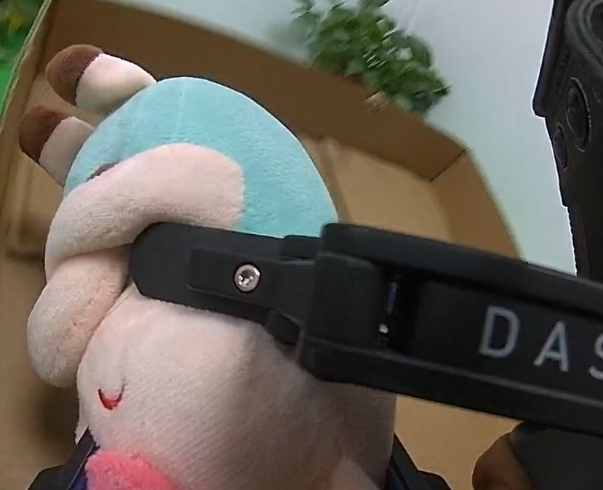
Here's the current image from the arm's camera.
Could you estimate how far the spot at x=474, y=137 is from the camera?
95.6 cm

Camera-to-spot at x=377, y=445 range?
8.8 cm

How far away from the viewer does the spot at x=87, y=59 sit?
13.4 cm

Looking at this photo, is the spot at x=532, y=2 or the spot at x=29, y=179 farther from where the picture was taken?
the spot at x=532, y=2

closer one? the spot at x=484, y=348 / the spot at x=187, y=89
the spot at x=484, y=348

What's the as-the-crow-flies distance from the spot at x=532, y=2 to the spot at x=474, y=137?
37.1 cm

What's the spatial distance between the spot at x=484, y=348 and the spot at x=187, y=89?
10.4 cm

